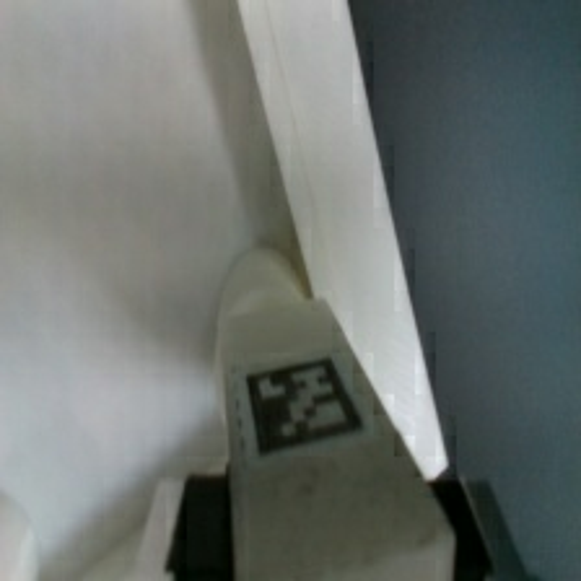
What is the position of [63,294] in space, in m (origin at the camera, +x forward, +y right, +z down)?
(0.139, -0.078, 0.002)

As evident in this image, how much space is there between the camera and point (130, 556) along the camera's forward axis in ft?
0.498

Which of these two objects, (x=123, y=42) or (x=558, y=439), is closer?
(x=123, y=42)

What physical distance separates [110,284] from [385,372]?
0.093m

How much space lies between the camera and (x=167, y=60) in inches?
5.15

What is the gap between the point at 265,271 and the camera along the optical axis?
0.429ft

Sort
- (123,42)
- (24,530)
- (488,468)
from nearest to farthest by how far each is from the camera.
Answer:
(123,42)
(24,530)
(488,468)

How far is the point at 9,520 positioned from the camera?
0.477ft

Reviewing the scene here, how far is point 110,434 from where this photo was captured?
5.86 inches

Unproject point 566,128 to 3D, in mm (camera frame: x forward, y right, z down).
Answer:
(152, 101, -33)

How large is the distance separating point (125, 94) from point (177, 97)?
0.016m

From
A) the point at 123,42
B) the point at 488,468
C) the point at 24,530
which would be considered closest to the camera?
the point at 123,42

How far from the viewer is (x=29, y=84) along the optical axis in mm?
128

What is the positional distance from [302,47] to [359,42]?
3.7cm

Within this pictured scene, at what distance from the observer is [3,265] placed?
0.136 metres

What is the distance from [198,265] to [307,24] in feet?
0.201

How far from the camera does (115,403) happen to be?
0.147 metres

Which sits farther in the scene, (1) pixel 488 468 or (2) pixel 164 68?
(1) pixel 488 468

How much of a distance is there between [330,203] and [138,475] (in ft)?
0.306

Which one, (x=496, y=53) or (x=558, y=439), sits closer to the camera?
(x=496, y=53)

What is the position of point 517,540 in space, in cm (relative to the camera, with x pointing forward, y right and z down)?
(17.9, 9.7, 6.2)

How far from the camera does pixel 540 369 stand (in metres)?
0.167
